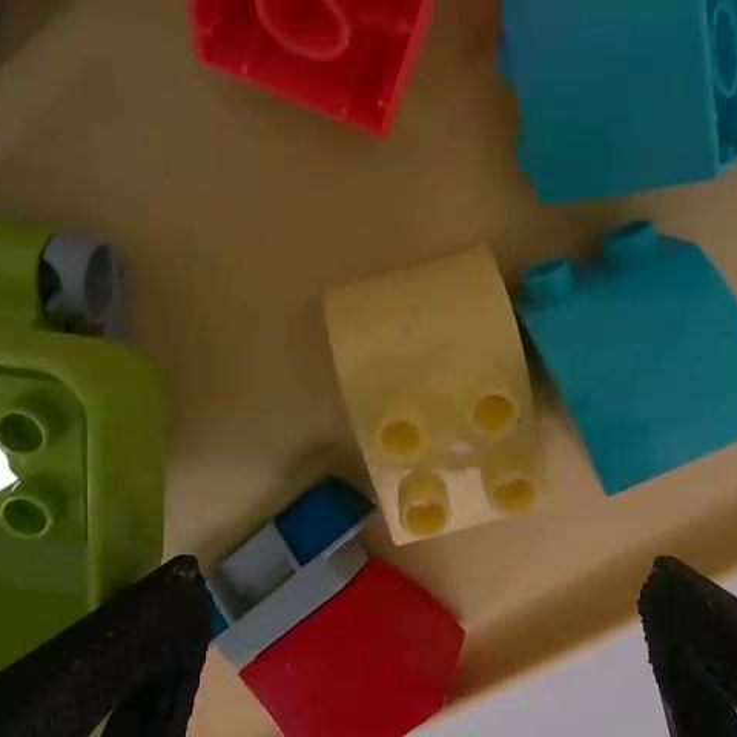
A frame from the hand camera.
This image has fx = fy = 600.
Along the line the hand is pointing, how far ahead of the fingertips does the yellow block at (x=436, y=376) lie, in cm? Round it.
2
